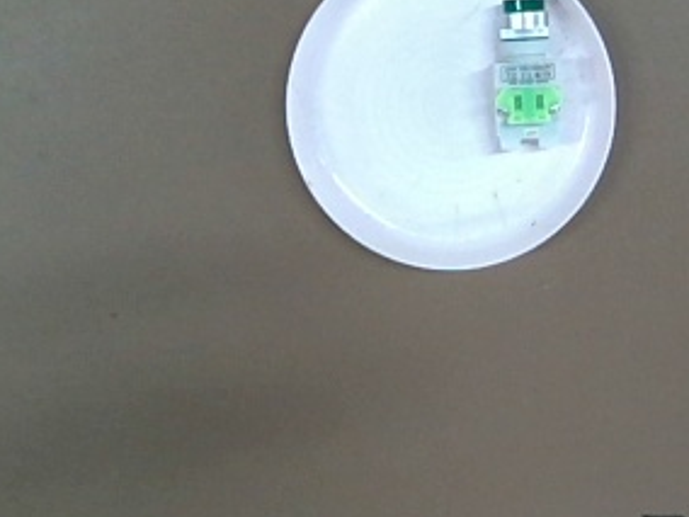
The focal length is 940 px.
Prompt: What depth does the camera see point column 634, row 141 at? Reply in plain English.
Response: Close to 52.9 cm.

Prompt: Quick one: depth of point column 149, row 370? Reply in plain English.
Response: 59.2 cm, roughly.

Prompt: What depth does the camera see point column 173, row 37 at? Reply in plain English.
Response: 54.4 cm.

Prompt: What's the z-distance of point column 306, row 161 from the camera? Reply in plain English.
Response: Roughly 54.2 cm from the viewpoint.

Prompt: Looking at this photo, what's the depth of point column 450, row 32? Reply in plain English.
Response: Maybe 52.5 cm.

Prompt: Please estimate how far point column 450, row 32 lies from point column 149, row 370. Reply in plain English.
Response: Best guess: 27.3 cm.

Prompt: Work out how far point column 107, row 459 is from the camera's viewpoint. Reply in plain English.
Response: Its depth is about 60.9 cm.

